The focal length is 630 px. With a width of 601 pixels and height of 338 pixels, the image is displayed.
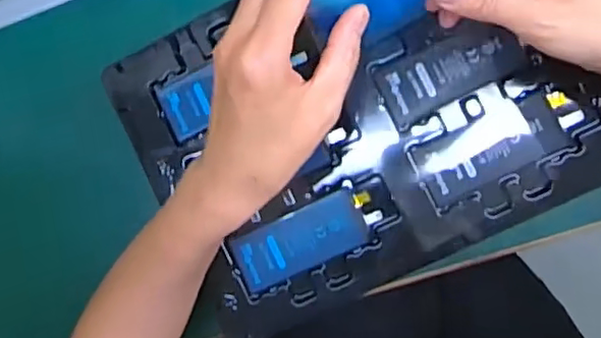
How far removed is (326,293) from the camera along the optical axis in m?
0.45

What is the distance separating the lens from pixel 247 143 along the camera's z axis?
31.7cm

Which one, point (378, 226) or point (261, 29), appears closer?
point (261, 29)

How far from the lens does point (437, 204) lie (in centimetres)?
43.5

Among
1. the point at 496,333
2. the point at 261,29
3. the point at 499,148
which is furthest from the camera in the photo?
the point at 496,333

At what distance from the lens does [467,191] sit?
0.44 m

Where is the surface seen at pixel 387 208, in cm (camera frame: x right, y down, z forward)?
(6.1, 2.7, 44.2)

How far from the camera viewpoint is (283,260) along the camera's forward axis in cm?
45.6

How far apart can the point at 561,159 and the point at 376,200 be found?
0.415ft

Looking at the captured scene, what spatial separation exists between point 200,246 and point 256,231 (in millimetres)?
99

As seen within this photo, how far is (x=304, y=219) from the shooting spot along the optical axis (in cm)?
45.1

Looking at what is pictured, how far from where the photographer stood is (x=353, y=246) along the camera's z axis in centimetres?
44.6

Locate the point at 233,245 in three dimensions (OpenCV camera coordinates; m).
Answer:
(-0.048, 0.056, 0.458)

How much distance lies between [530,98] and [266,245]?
21.0cm

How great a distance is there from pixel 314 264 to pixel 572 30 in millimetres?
228

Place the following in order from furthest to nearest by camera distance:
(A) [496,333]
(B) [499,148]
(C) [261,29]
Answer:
(A) [496,333] → (B) [499,148] → (C) [261,29]

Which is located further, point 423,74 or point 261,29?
point 423,74

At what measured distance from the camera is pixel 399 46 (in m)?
0.44

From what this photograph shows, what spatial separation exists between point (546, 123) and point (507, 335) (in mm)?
292

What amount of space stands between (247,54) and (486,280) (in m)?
0.46

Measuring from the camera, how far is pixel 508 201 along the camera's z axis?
428mm

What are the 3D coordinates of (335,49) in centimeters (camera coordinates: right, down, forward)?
(1.8, -6.2, 33.0)
